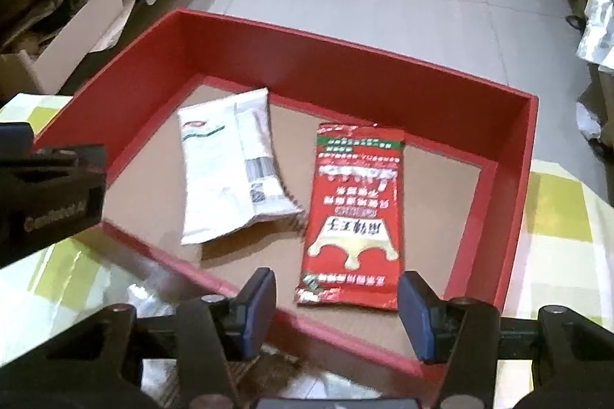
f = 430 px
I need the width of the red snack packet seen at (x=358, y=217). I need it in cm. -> 5.8 cm
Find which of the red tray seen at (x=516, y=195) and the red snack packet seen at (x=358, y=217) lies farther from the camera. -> the red snack packet
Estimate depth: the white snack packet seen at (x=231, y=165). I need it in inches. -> 10.4 in
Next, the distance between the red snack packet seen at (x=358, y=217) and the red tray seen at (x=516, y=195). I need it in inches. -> 3.8 in
